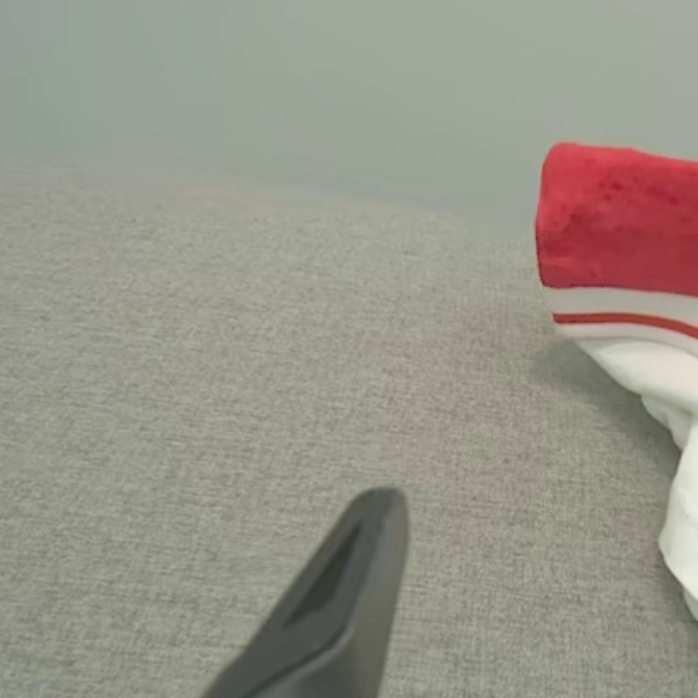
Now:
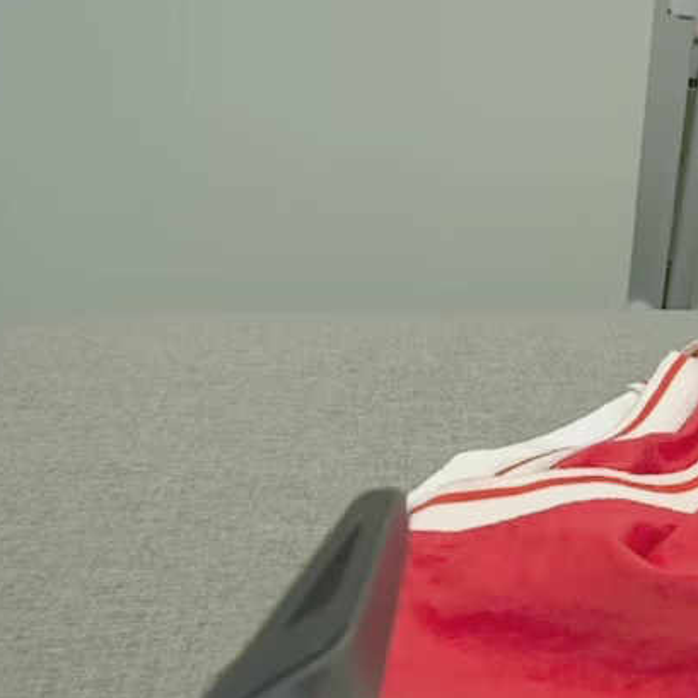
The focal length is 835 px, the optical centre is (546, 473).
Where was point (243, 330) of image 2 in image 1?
[346, 206]
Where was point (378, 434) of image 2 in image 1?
[473, 315]
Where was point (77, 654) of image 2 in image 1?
[194, 452]
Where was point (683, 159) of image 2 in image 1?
out of view
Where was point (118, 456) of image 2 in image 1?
[231, 294]
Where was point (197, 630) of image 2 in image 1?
[304, 450]
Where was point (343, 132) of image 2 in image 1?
[448, 43]
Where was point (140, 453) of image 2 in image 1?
[252, 295]
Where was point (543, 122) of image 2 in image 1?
[644, 64]
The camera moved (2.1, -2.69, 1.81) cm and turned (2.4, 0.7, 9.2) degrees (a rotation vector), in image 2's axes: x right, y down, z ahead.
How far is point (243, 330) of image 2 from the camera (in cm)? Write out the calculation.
In image 1: (346, 206)
Lens distortion: small
With the camera's turn undone = (346, 206) rotated by (-2.4, -0.7, -9.2) degrees = (301, 279)
Disparity in x = 301 - 243 = 58 px
Pixels from centre = 301 - 546 = -245 px
Depth = (focal length * move right - pixels from centre * move ahead) / disparity = (835 * 2.1 - (-245) * 1.81) / 58 = (1753.5 - (-443.45)) / 58 = 2196.95 / 58 = 37.9 cm
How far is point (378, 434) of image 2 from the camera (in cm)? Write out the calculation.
In image 1: (473, 315)
Lens distortion: small
With the camera's turn undone = (473, 315) rotated by (-2.4, -0.7, -9.2) degrees = (442, 365)
Disparity in y = 365 - 434 = -69 px
Pixels from centre = 365 - 473 = -108 px
Depth = (focal length * move down - pixels from centre * move ahead) / disparity = (835 * (-2.69) - (-108) * 1.81) / (-69) = (-2246.15 - (-195.48)) / (-69) = -2050.67 / (-69) = 29.7 cm
